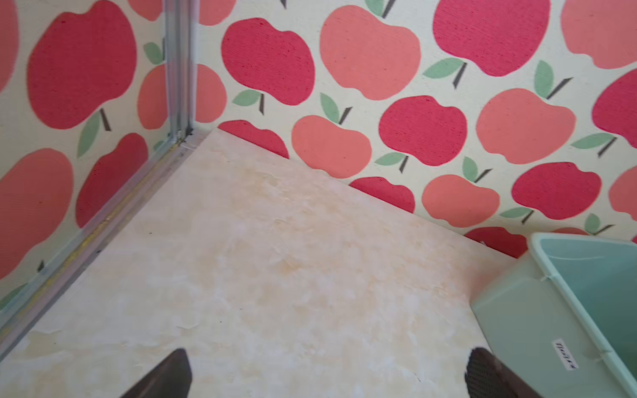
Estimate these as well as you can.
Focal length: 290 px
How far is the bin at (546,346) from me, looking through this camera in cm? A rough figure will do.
43
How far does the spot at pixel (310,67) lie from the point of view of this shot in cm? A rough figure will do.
56
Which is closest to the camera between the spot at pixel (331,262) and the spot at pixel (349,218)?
spot at pixel (331,262)
